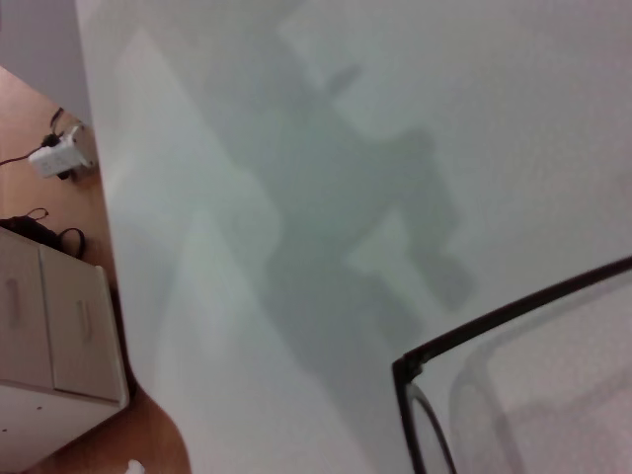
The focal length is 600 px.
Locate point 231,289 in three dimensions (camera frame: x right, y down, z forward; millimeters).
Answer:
(-46, 25, 299)

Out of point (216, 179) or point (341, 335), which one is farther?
point (216, 179)

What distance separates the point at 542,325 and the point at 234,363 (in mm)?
138

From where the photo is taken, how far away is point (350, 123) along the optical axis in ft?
1.007

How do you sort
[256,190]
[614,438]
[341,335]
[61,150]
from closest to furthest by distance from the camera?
[614,438], [341,335], [256,190], [61,150]

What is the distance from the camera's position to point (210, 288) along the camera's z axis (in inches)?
11.99

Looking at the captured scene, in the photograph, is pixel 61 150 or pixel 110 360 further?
pixel 61 150

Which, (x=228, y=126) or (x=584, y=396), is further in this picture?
(x=228, y=126)

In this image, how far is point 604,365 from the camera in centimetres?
21.5

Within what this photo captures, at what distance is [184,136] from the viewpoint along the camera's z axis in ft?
1.174

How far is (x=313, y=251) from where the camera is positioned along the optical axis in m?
0.286

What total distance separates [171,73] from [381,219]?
0.193 m

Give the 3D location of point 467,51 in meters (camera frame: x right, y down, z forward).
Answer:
(0.070, -0.092, 0.294)

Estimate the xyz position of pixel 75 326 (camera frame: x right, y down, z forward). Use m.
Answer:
(-0.453, 0.159, 1.105)

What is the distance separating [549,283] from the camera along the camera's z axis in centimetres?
23.3

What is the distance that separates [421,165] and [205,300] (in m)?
0.126

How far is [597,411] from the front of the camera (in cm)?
21.1

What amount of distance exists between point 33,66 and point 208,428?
20.39 inches

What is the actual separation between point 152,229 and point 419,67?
0.170 metres

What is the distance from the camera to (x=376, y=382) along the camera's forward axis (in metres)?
0.248

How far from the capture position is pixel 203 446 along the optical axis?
27.2 cm

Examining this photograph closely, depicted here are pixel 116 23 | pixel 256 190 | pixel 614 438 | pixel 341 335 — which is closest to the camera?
pixel 614 438

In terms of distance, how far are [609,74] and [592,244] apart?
79mm
